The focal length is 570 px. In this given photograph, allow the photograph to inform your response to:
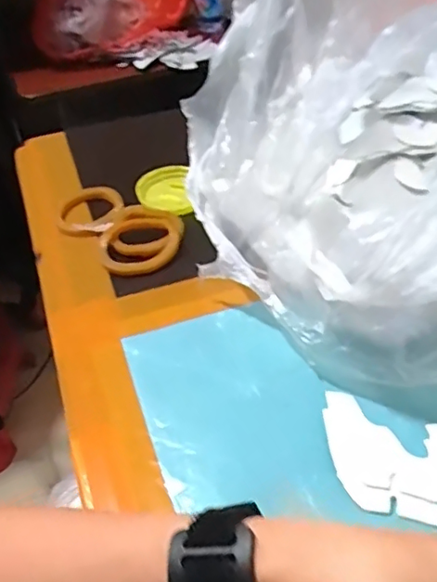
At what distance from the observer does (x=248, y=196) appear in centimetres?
40.0

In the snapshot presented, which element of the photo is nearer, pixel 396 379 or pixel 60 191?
pixel 396 379

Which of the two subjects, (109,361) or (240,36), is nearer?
(109,361)

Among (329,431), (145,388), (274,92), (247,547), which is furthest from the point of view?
(274,92)

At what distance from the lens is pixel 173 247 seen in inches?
18.27

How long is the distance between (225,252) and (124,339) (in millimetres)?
94

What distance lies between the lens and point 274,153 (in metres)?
0.431

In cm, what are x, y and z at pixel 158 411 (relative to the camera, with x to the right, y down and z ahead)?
(-3.8, 7.6, 35.7)

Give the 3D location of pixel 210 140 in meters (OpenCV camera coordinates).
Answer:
(-0.007, -0.117, 0.454)

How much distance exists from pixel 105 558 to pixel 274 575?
0.074m

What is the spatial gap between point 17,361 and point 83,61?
0.656 metres

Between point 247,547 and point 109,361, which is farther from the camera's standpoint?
point 109,361

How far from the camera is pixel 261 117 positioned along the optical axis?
453 mm

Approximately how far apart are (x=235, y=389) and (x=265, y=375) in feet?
0.071

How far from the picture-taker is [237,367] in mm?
374

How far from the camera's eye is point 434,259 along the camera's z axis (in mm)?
288

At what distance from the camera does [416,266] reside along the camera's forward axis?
11.34 inches

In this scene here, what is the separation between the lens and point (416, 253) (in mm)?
289

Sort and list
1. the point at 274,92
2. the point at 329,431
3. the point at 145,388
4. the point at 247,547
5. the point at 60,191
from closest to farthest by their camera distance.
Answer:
the point at 247,547
the point at 329,431
the point at 145,388
the point at 274,92
the point at 60,191

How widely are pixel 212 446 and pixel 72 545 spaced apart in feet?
0.363

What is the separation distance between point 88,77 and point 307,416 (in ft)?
3.547

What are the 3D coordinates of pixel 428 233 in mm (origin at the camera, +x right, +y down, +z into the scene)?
(105, -29, 289)

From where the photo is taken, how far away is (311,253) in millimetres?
328
